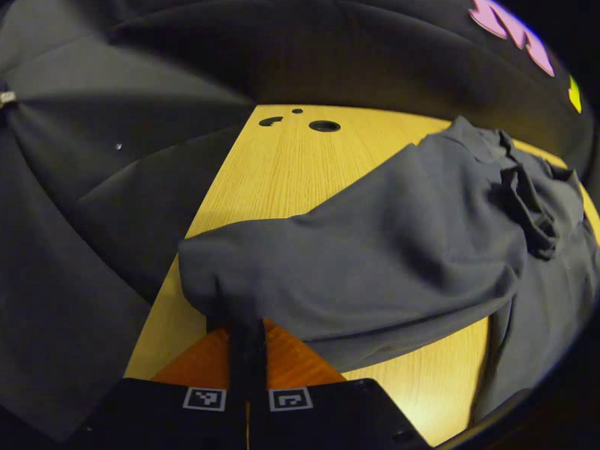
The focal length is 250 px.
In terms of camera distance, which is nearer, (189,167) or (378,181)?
(378,181)

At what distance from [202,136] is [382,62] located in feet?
1.332

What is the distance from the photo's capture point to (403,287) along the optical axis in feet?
0.531

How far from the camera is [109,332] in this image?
35.4 centimetres

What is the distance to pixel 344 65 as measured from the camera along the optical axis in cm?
36.3

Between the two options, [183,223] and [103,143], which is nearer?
[103,143]

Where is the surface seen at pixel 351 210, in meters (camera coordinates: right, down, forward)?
(0.048, -0.015, 0.220)

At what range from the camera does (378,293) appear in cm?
15.7

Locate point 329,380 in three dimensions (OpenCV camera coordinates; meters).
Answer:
(0.016, 0.071, 0.079)

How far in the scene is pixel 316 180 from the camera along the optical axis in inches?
10.48

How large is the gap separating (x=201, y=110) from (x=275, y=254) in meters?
0.407

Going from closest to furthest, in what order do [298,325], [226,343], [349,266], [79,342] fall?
[226,343] < [298,325] < [349,266] < [79,342]

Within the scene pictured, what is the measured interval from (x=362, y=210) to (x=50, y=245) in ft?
1.653

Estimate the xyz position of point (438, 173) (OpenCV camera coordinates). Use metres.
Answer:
(0.180, -0.070, 0.267)

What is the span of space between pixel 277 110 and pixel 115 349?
2.288 ft

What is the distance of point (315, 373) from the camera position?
85mm

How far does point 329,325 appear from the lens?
0.138m

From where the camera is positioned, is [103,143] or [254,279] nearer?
[254,279]

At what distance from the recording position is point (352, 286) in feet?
0.530

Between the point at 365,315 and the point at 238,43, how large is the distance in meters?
0.481

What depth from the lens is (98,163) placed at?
0.319m

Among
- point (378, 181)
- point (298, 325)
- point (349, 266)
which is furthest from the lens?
point (378, 181)

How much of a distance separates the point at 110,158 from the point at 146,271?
292 mm
